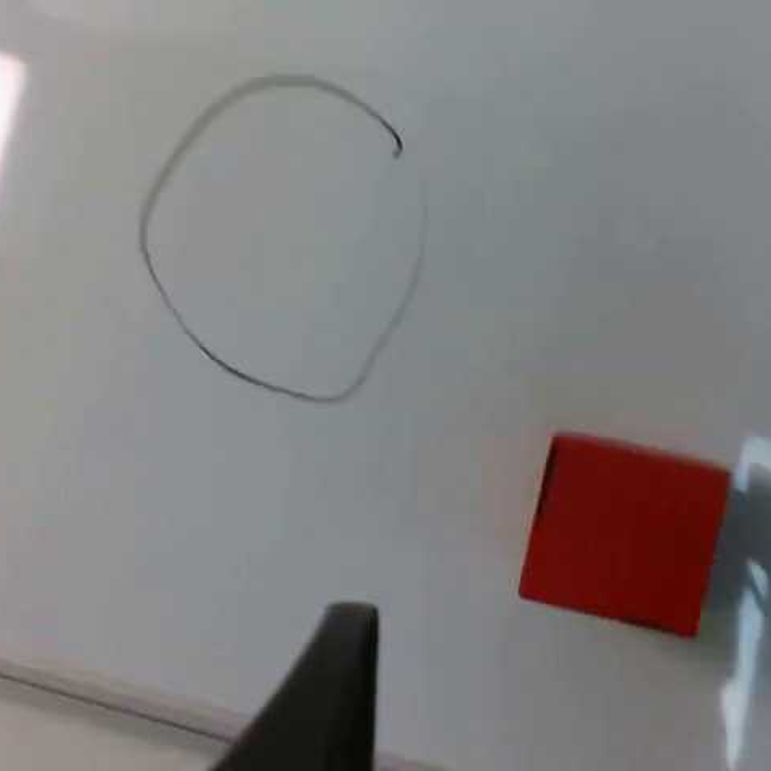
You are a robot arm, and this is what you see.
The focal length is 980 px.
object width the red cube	2 inches
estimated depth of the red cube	11 inches
